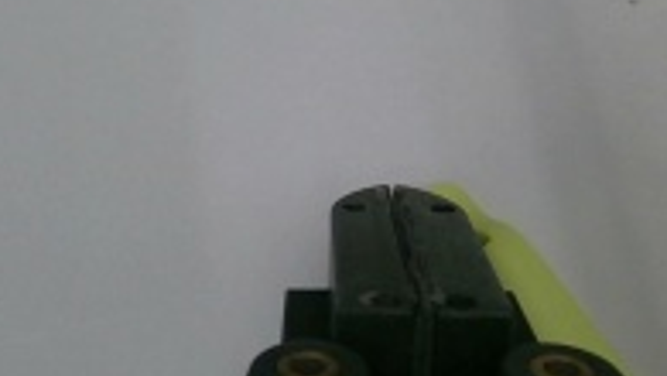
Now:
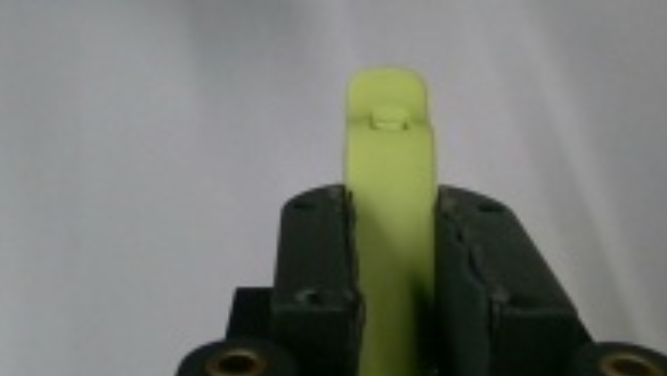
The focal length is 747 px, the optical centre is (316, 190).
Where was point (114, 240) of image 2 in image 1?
out of view
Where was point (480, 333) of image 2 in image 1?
on the gripper
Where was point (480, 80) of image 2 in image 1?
out of view
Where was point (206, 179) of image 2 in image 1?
out of view
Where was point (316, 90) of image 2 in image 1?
out of view
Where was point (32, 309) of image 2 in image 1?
out of view
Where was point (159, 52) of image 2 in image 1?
out of view
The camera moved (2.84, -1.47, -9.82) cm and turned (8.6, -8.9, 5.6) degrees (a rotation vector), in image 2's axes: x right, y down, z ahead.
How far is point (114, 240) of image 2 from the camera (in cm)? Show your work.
In image 1: out of view, so can't triangulate
Depth by eye: about 23.5 cm
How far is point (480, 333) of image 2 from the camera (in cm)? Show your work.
In image 1: it moves with the camera, so can't triangulate
Depth by eye: about 7.3 cm
